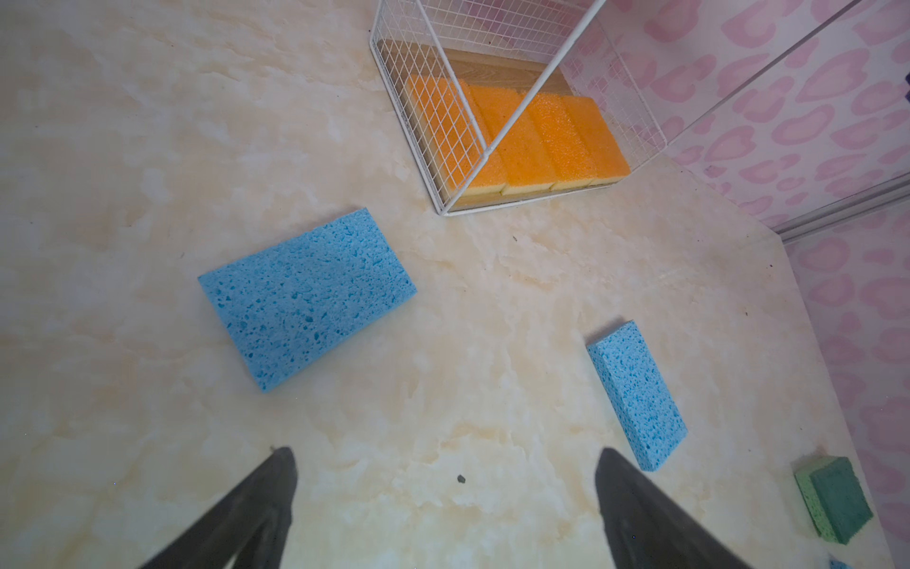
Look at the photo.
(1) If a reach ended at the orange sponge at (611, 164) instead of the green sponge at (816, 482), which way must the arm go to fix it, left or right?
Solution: right
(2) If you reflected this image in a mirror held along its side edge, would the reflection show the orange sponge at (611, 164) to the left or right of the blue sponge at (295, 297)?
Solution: left
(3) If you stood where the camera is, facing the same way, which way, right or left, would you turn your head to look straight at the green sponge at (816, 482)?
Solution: right
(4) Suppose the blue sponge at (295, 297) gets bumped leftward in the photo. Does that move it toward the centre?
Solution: no
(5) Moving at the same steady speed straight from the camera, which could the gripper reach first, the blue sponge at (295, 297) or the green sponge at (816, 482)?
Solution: the blue sponge
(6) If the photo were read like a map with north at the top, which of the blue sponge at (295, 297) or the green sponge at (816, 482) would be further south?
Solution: the green sponge
